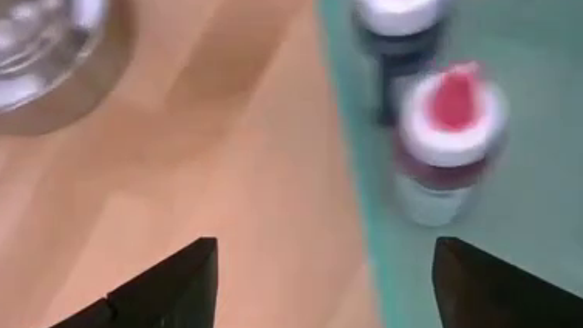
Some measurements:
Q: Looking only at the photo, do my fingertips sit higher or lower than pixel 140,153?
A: The fingertips are lower in the photo.
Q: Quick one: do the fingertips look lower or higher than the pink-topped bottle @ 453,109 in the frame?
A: In the frame, the fingertips appear lower than the pink-topped bottle @ 453,109.
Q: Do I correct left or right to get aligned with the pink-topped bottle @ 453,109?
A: For the pink-topped bottle @ 453,109, it's right.
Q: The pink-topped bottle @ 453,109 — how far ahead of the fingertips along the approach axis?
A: The pink-topped bottle @ 453,109 is 4.5 centimetres ahead.
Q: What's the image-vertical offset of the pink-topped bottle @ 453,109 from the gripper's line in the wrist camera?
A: Just 2.5 centimetres up.
